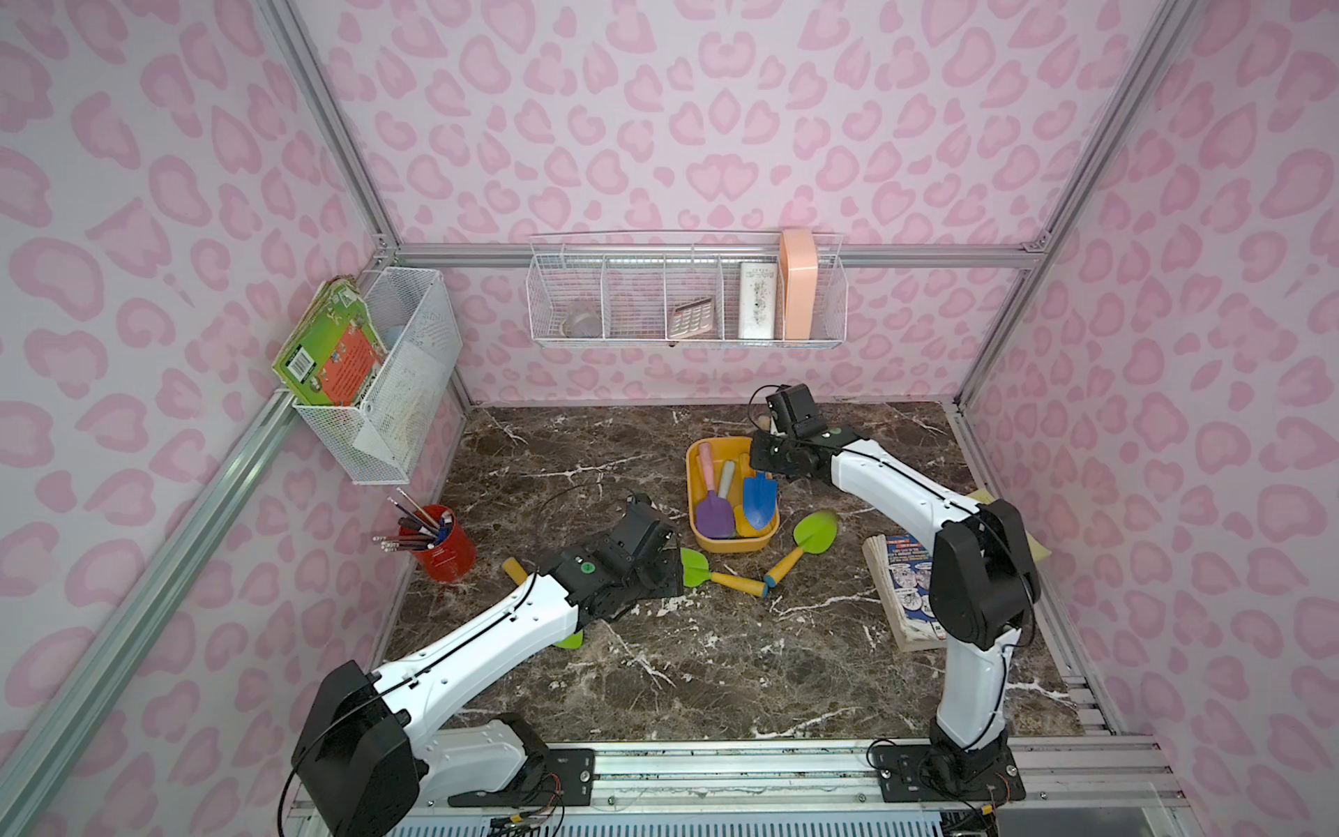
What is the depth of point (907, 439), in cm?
116.4
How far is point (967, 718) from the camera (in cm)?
61.6
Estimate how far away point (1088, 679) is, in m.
0.872
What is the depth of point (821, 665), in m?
0.851
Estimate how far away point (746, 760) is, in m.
0.767
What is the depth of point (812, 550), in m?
0.981
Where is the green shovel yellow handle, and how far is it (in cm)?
(814, 532), 101.3 cm
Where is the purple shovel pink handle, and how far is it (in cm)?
(715, 517), 101.6 cm
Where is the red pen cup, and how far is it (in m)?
(445, 550), 0.885 m
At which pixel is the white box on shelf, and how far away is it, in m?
(757, 281), 0.936 m
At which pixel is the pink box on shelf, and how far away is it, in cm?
(800, 259), 82.8 cm
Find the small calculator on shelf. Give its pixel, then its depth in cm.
(695, 317), 96.0 cm
